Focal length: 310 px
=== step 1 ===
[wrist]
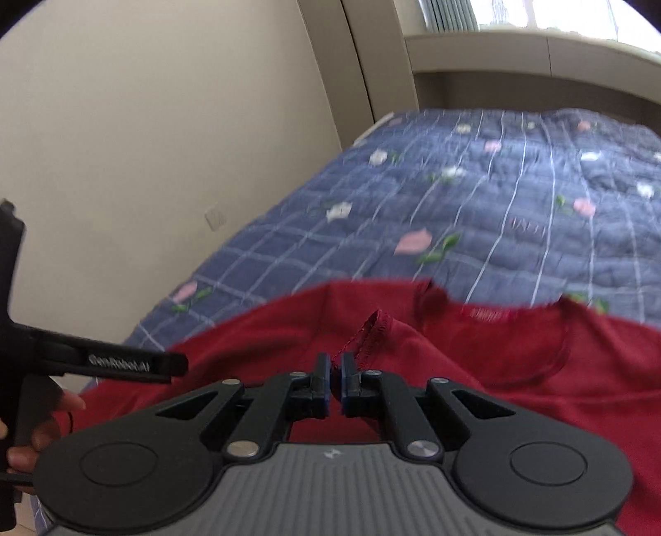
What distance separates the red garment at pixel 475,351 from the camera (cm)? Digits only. 24.0
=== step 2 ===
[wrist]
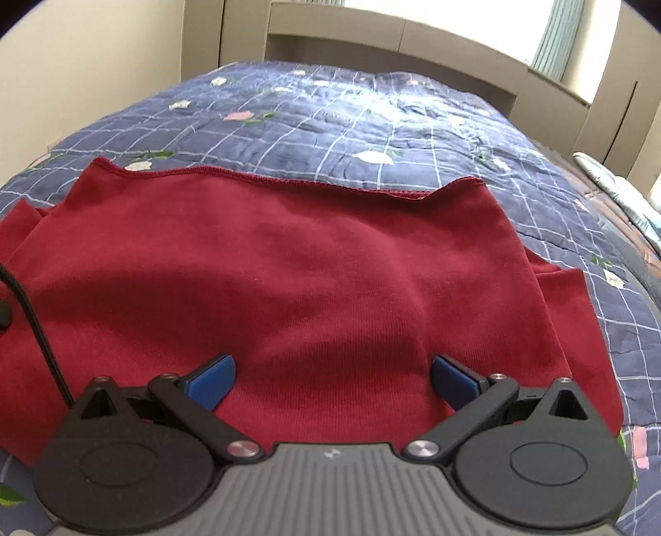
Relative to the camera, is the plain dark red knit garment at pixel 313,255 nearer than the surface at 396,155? yes
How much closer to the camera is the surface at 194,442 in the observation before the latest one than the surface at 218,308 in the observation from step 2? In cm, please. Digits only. 9.9
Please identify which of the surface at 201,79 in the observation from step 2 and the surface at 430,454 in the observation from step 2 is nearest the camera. surface at 430,454 in the observation from step 2
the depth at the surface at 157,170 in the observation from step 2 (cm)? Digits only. 27.3
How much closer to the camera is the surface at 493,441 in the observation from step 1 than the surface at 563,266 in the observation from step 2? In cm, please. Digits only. 20.4
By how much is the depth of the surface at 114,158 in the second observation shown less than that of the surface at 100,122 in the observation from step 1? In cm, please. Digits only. 43.1
